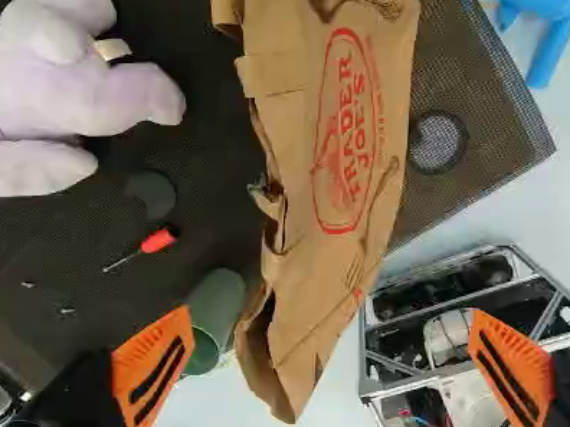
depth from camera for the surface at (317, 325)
29.3 cm

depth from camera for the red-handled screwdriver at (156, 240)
58.5 cm

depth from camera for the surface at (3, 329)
73.8 cm

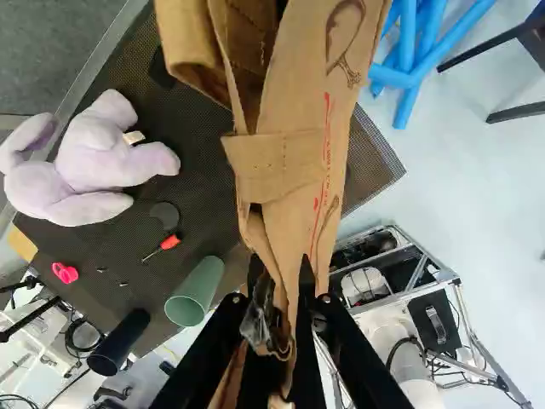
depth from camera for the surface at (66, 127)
48.6 cm

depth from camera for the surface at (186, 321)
45.9 cm

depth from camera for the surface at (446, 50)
73.8 cm

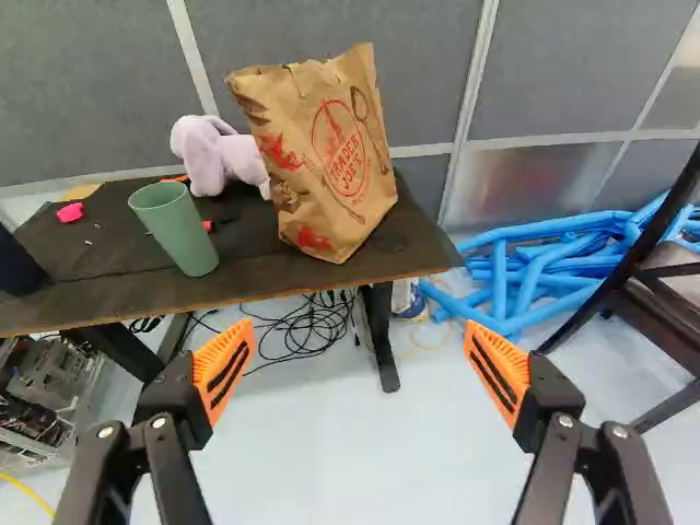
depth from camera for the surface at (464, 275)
141.6 cm

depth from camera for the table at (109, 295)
49.3 cm

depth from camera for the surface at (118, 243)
60.9 cm

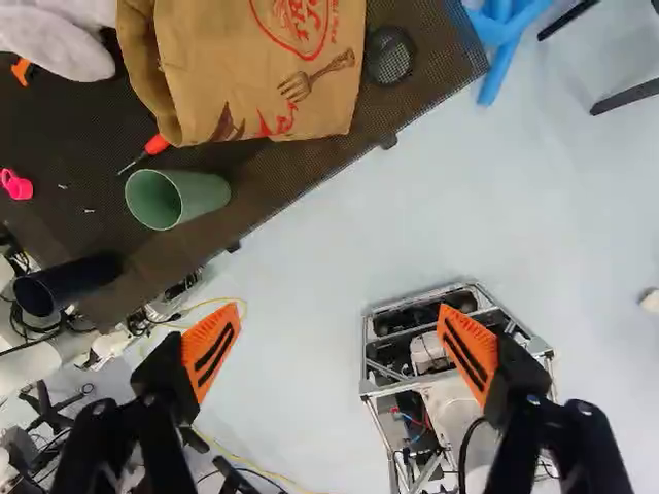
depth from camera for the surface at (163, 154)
50.3 cm

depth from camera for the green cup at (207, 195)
42.6 cm

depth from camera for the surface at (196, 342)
13.2 cm

